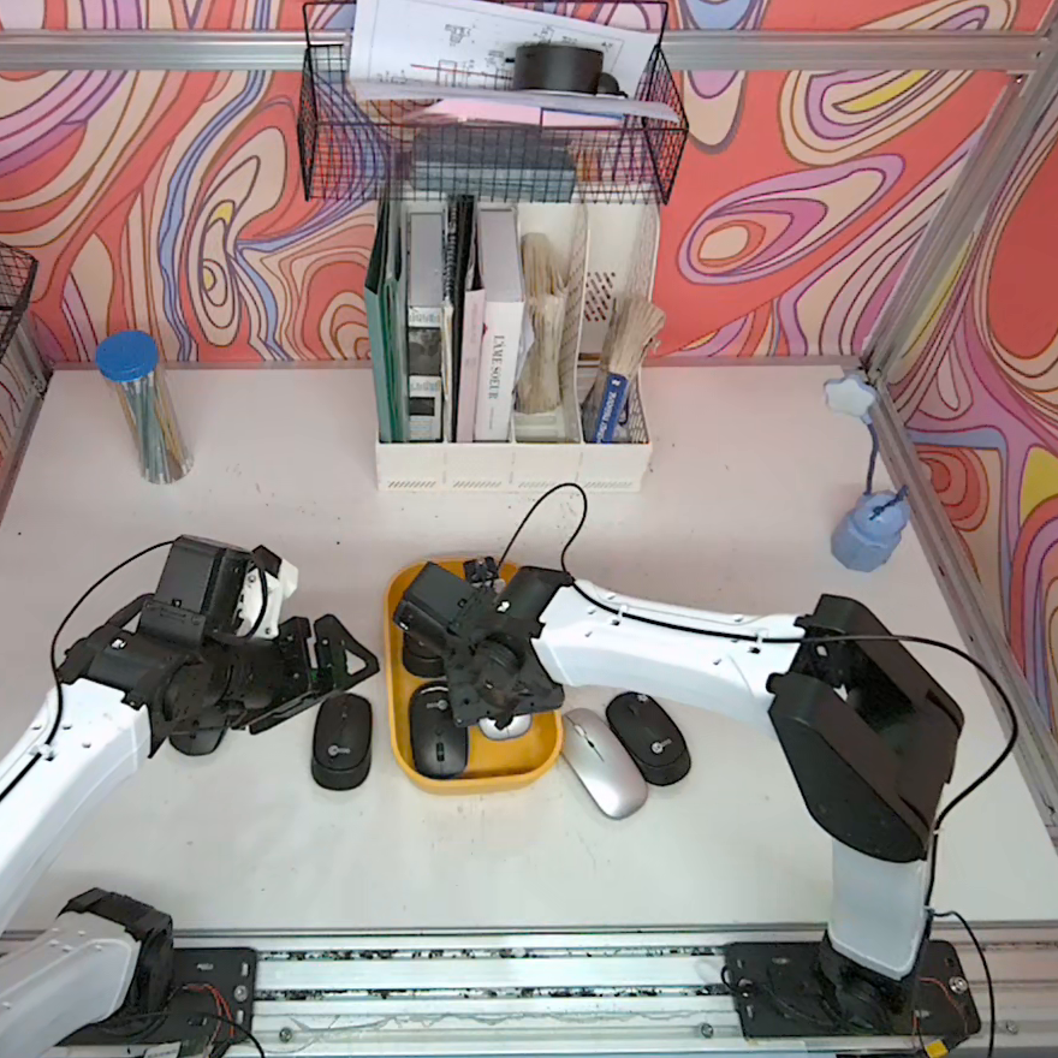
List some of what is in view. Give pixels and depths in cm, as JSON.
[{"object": "black tape roll", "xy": [539, 67], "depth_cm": 84.2}, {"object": "white papers in basket", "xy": [403, 37], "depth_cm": 86.8}, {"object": "white file organizer", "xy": [513, 344], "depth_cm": 96.4}, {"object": "green folder", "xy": [387, 301], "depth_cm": 88.5}]
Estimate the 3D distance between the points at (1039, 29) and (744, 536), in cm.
60.9
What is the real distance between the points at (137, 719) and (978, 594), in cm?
98.4
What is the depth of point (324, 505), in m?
1.089
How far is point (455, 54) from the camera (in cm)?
88.0
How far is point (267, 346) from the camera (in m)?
1.247
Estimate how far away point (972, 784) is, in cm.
51.7
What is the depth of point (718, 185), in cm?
105.0
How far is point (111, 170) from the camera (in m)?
1.038
